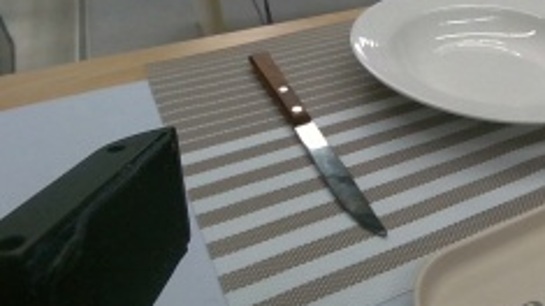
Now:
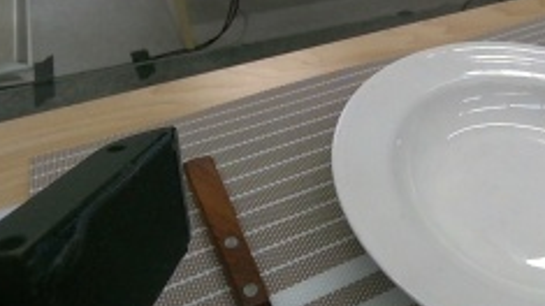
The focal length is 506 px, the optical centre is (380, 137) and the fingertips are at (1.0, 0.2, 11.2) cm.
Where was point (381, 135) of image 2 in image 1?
[385, 32]
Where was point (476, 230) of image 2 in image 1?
[455, 87]
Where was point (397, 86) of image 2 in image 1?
[395, 10]
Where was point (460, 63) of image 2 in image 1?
out of view
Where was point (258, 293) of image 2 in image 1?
[303, 110]
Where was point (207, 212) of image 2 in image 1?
[267, 77]
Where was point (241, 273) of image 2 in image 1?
[290, 102]
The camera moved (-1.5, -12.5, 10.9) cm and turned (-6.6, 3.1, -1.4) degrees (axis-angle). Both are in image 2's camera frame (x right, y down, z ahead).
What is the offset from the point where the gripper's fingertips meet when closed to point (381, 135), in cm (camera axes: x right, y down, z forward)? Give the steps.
Match in image 1: (385, 32)
Lens distortion: small
Corrected for the turn = (385, 32) rotated by (6.6, -3.1, 1.4) degrees = (361, -31)
Disparity in y = -31 - 135 = -166 px
Pixels from centre = -31 - 137 = -168 px
Depth = (focal length * move down - pixels from centre * move ahead) / disparity = (506 * (-12.5) - (-168) * 10.9) / (-166) = (-6325 - (-1831.2)) / (-166) = -4493.8 / (-166) = 27.1 cm
Right of the camera = (x - centre x) * depth / focal length = (381 - 380) * 27.1 / 506 = 0.1 cm
Down from the camera = (y - centre y) * depth / focal length = (135 - 137) * 27.1 / 506 = -0.1 cm
Offset = (right, down, depth) - fingertips = (0.1, -0.1, 27.1) - (1.0, 0.2, 11.2) = (-0.9, -0.3, 15.9) cm
Would closing now pinch that exact spot? no
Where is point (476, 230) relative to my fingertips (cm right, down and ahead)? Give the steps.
Match in image 1: (455, 87)
Lens distortion: small
Corrected for the turn = (455, 87) rotated by (6.6, -3.1, 1.4) degrees = (430, 29)
Disparity in y = 29 - 230 = -201 px
Pixels from centre = 29 - 137 = -108 px
Depth = (focal length * move down - pixels from centre * move ahead) / disparity = (506 * (-12.5) - (-108) * 10.9) / (-201) = (-6325 - (-1177.2)) / (-201) = -5147.8 / (-201) = 25.6 cm
Right of the camera = (x - centre x) * depth / focal length = (476 - 380) * 25.6 / 506 = 4.9 cm
Down from the camera = (y - centre y) * depth / focal length = (230 - 137) * 25.6 / 506 = 4.7 cm
Offset = (right, down, depth) - fingertips = (4.9, 4.7, 25.6) - (1.0, 0.2, 11.2) = (3.9, 4.5, 14.4) cm
Would closing now pinch that exact spot? no
